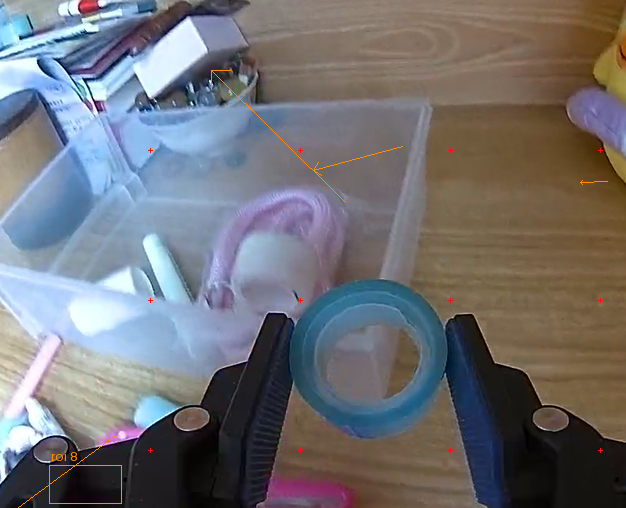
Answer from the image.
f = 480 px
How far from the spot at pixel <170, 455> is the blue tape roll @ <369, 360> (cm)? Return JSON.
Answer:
{"value_cm": 12.0}
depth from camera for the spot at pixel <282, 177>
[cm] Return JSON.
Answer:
{"value_cm": 32.8}
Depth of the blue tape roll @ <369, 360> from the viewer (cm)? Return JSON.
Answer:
{"value_cm": 18.3}
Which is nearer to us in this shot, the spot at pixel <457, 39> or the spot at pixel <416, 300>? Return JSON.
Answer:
{"value": "spot at pixel <416, 300>"}
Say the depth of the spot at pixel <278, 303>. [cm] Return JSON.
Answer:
{"value_cm": 21.2}
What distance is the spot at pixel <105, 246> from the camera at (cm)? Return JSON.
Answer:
{"value_cm": 34.5}
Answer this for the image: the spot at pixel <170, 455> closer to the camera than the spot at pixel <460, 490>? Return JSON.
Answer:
{"value": true}
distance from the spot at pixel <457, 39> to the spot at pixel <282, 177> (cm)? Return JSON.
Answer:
{"value_cm": 17.8}
